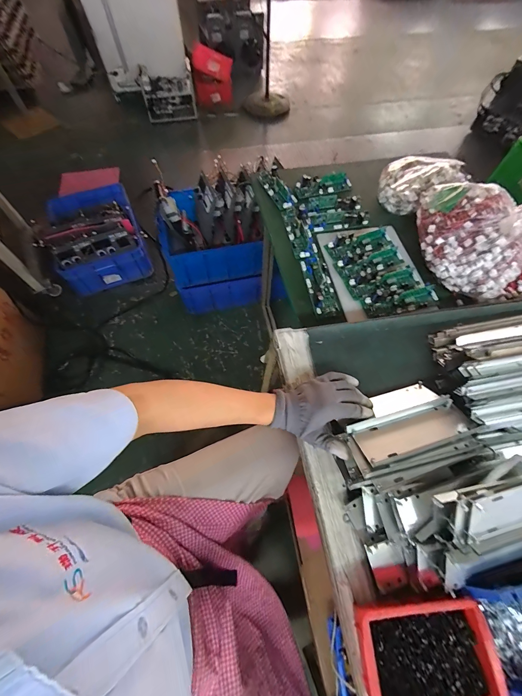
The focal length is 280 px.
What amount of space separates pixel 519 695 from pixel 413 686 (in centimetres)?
10.9

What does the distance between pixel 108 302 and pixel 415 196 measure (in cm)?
139.6

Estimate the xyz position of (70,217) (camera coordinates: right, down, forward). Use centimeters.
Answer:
(-93.2, -63.9, 138.5)

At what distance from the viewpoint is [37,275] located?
1.366 m

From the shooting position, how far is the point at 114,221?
1.398 meters

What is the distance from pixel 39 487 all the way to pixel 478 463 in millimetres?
538

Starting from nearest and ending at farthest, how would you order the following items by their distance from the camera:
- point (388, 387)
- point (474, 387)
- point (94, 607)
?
point (94, 607)
point (474, 387)
point (388, 387)

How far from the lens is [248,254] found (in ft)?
4.077

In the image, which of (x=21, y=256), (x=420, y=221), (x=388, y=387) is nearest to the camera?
(x=388, y=387)

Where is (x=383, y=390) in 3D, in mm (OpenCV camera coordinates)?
(220, 76, 507)

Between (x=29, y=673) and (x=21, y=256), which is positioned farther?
(x=21, y=256)

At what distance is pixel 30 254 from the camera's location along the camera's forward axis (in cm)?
129.0

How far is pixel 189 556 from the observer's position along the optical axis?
48.3cm

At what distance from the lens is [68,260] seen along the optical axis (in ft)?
4.348

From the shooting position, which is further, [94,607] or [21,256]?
[21,256]

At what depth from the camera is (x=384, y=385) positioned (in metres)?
0.511

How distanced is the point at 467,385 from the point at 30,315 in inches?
64.49

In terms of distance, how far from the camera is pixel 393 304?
65.2 cm

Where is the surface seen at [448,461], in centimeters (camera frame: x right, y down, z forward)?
(26.8, 16.1, 40.3)

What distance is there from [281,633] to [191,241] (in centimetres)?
140.7

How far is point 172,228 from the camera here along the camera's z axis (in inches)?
50.97

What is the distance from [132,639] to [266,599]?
1.686 ft

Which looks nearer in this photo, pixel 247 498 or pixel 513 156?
pixel 247 498
